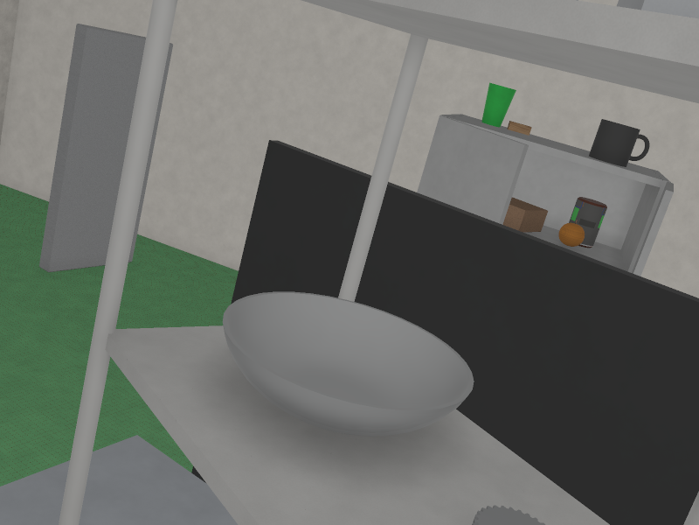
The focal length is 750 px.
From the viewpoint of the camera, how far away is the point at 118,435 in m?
2.119

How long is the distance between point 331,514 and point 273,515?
0.034 m

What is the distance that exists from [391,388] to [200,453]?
18.1cm

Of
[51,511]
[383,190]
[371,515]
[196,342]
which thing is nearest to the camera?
[371,515]

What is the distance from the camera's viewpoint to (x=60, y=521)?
1.976ft

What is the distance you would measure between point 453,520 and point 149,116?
1.076 feet

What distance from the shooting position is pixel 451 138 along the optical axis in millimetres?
1663

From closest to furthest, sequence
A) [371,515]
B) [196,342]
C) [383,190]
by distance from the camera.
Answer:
[371,515]
[196,342]
[383,190]

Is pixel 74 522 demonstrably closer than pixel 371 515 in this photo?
No

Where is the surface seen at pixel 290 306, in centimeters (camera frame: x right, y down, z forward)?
(-4.8, 3.6, 60.2)

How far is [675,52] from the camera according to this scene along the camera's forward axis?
0.737 ft

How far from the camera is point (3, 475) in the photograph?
6.005 ft

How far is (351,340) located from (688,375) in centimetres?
35.7

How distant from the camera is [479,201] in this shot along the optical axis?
1.602 m

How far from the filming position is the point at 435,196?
169.6 cm

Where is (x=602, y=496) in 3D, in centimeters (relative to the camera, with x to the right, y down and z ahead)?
(26.8, 24.8, 79.2)

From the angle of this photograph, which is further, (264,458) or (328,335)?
(328,335)

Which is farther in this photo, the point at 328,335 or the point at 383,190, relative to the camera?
the point at 383,190

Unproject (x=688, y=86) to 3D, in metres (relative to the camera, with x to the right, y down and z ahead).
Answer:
(0.144, -0.075, 0.317)

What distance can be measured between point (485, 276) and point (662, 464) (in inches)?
10.38

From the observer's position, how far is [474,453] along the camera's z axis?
529 mm

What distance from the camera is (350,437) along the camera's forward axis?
0.505 metres
